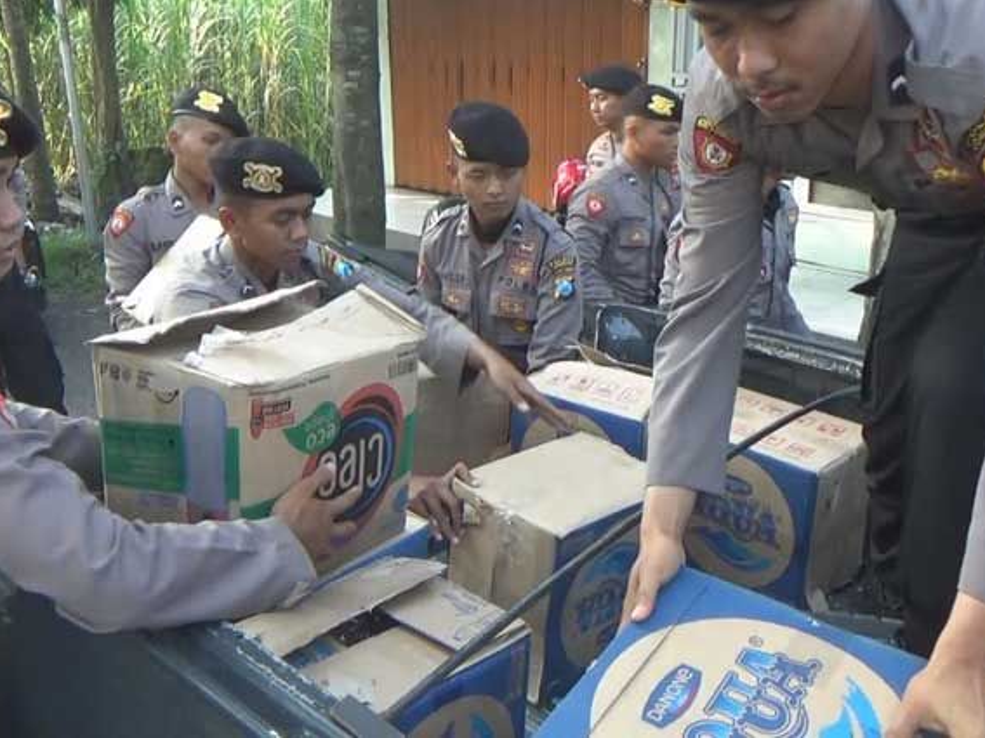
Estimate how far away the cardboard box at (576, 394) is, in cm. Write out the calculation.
Opposite edges: (510, 413), (647, 413)
Real size ≈ 30.5 cm
Size in the image = 647 - 510 = 137 px
Focal length ≈ 1060 px
Distance = focal length × real size / size in the image = 1060 × 30.5 / 137 = 236.0 cm
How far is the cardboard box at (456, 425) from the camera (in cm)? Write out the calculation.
Opposite edges: (435, 375), (435, 476)
Real size ≈ 23.1 cm
Size in the image = 476 - 375 = 101 px
Distance = focal length × real size / size in the image = 1060 × 23.1 / 101 = 242.4 cm
